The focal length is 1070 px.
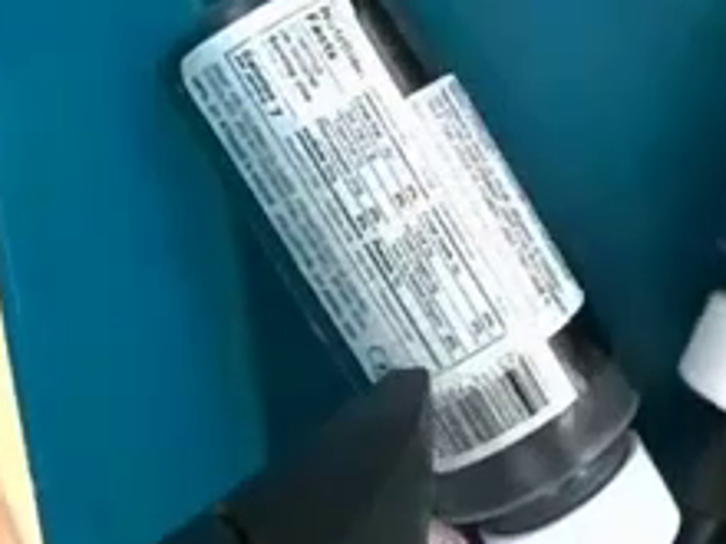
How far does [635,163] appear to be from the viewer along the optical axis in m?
0.169

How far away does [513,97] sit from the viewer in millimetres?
169

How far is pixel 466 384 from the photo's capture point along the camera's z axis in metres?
0.145

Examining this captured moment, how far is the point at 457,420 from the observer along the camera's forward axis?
5.75 inches

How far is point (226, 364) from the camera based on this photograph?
171 mm

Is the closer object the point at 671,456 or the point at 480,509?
the point at 480,509

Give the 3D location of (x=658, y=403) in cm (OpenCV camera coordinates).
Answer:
(4.9, 2.2, 17.3)

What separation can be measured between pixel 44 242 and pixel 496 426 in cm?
6.3

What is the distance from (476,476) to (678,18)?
78 millimetres

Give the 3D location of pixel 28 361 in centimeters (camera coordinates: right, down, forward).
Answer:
(-3.3, 0.9, 11.4)

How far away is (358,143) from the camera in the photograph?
0.459 ft

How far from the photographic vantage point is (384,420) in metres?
0.092

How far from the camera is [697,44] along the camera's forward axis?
6.48 inches

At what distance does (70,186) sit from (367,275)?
3.9 cm

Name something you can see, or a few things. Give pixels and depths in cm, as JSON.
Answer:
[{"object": "dark sauce bottle", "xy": [433, 291], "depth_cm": 14.3}]

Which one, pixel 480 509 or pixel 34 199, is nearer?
pixel 34 199

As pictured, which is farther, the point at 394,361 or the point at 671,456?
the point at 671,456

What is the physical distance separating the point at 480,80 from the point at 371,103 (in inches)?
1.41
